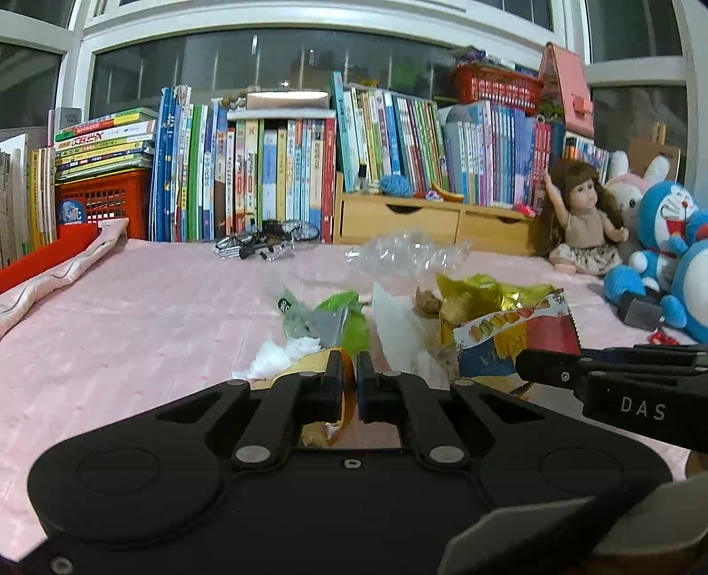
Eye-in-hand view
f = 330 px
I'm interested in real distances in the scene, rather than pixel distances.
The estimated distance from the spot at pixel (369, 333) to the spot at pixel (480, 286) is 11.2 cm.
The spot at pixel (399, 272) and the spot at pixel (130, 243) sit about 48.1 cm from each other.
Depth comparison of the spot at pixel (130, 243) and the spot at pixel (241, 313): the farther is the spot at pixel (130, 243).
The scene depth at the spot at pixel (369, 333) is 22.5 cm.
